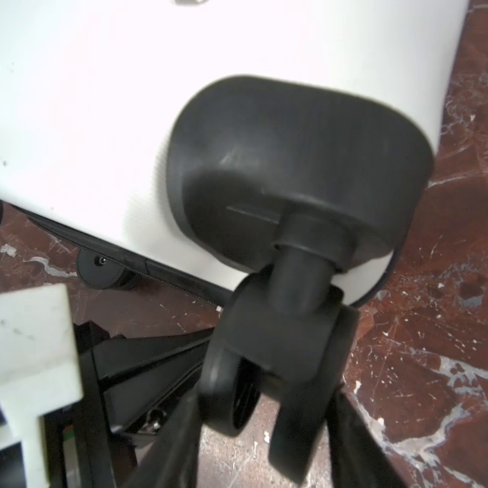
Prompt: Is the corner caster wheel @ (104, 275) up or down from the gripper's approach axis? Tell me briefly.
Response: You'd move down.

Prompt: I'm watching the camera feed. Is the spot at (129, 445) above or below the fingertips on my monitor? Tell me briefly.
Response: In the picture, the spot at (129, 445) is below the fingertips.

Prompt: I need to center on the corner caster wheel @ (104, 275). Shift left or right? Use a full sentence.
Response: With respect to the fingers, the corner caster wheel @ (104, 275) is located on the left.

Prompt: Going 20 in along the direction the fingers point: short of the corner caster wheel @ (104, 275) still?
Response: No.

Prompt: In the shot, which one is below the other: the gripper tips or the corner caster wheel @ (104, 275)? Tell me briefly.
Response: The gripper tips appear below the corner caster wheel @ (104, 275) in the shot.

